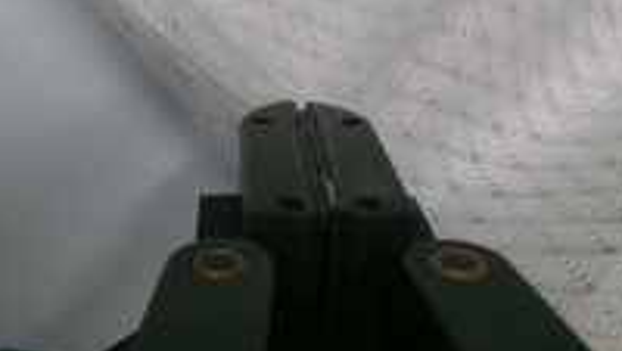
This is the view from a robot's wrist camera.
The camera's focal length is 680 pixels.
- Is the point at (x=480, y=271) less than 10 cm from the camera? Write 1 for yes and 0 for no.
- 1
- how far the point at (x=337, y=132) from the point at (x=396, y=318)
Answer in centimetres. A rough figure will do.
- Just about 3 cm.
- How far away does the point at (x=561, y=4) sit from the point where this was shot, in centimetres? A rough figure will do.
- 13 cm, roughly.
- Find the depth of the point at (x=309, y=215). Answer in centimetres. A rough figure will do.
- It's roughly 8 cm from the lens.
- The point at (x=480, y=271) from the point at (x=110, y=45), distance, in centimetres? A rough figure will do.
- Straight line: 8 cm.
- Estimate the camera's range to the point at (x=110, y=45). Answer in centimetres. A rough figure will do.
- About 12 cm.
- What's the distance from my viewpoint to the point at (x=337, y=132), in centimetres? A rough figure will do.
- It's roughly 10 cm from the lens.
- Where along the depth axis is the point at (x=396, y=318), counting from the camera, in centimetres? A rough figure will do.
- Somewhere near 8 cm.
